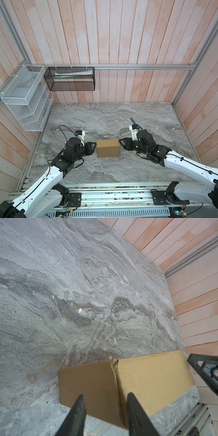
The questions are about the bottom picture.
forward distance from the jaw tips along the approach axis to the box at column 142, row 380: 2.4 cm
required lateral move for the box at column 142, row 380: Right
